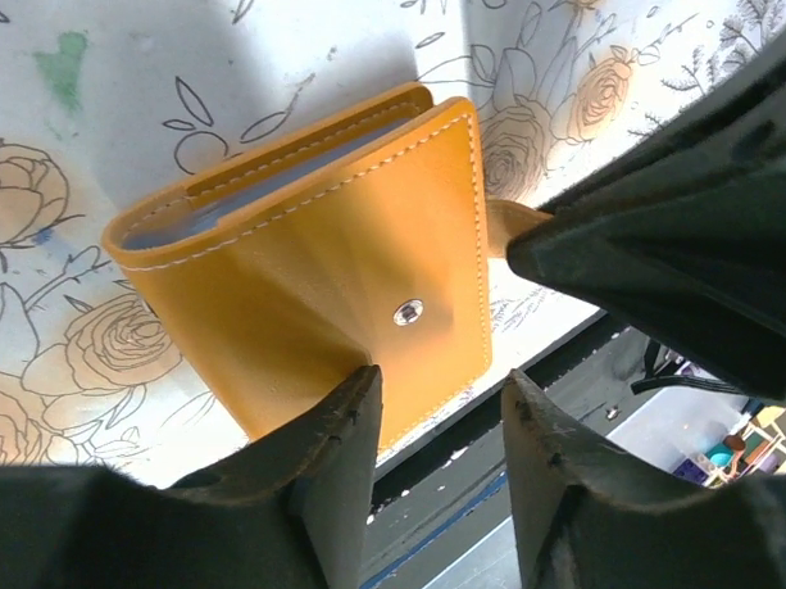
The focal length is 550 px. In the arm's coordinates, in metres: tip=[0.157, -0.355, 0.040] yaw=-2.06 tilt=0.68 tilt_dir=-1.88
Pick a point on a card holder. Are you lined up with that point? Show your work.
Card holder: at (301, 258)
Spot straight below the gripper: (414, 354)
Offset right in the image ~ -0.026 m
Offset up in the image ~ 0.047 m
Image right, in the arm's axes = (cos(yaw), sin(yaw)) = (cos(-2.06), sin(-2.06)) = (-0.470, -0.883)
Image up, in the arm's axes = (-sin(yaw), cos(yaw)) = (0.883, -0.470)
Move = offset right * image right + offset up * image up = -0.026 * (-0.470, -0.883) + 0.047 * (0.883, -0.470) = (0.054, 0.001) m
New position = tip + move = (0.157, -0.355) + (0.054, 0.001) = (0.211, -0.354) m
Distance to move = sqrt(0.054**2 + 0.001**2) = 0.054 m
Lined up (within 0.02 m)? 0.054 >= 0.02, so no
